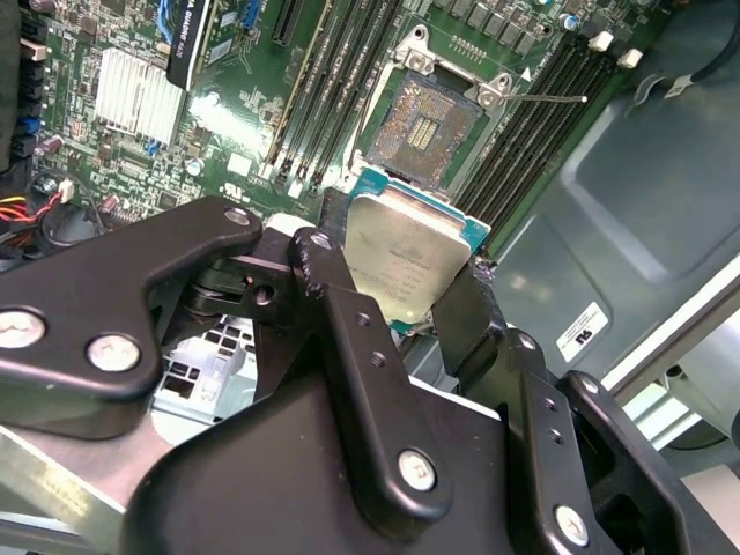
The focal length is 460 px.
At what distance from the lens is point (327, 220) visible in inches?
4.98

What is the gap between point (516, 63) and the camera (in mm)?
258

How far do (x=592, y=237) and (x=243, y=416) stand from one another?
230mm

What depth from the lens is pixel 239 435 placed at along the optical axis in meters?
0.062

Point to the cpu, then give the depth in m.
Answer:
(406, 260), 0.147 m

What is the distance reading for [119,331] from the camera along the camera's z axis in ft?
0.206

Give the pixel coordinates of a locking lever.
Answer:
[553, 98]

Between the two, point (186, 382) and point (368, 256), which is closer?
point (368, 256)

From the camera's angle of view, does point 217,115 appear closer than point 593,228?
No

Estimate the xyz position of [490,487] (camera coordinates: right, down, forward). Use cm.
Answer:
(2.0, 3.5, 7.5)

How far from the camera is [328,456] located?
2.57 inches

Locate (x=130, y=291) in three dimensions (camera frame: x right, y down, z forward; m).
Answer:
(-0.036, 0.003, 0.070)

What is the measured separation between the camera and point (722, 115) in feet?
0.657

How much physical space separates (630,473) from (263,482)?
7.8 cm

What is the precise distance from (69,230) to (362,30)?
235 millimetres

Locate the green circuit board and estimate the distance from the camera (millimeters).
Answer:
(221, 127), 278 millimeters

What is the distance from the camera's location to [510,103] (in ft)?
0.889

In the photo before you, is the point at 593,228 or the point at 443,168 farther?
the point at 443,168

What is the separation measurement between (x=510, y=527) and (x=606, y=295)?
0.180 meters

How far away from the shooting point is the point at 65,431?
0.057 m
